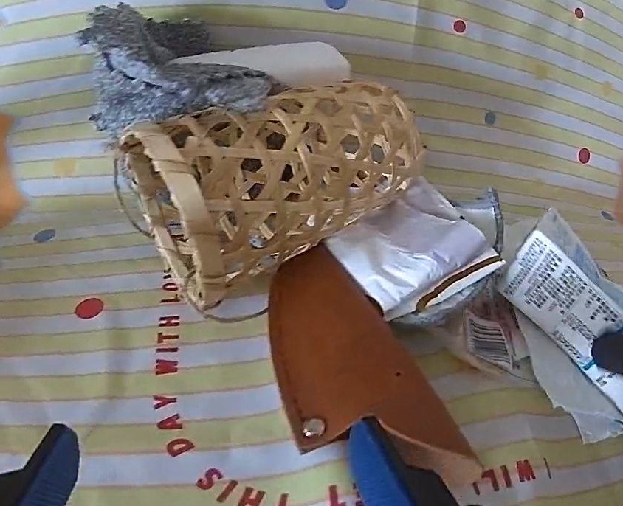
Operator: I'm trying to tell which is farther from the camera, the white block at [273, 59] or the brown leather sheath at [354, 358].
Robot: The white block
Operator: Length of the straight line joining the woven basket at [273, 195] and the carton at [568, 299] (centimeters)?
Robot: 14.8 cm
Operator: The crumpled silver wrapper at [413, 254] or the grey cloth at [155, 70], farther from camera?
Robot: The crumpled silver wrapper
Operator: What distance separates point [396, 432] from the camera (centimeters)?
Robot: 13.5 cm
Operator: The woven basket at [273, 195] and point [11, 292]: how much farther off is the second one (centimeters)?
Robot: 3.5 cm
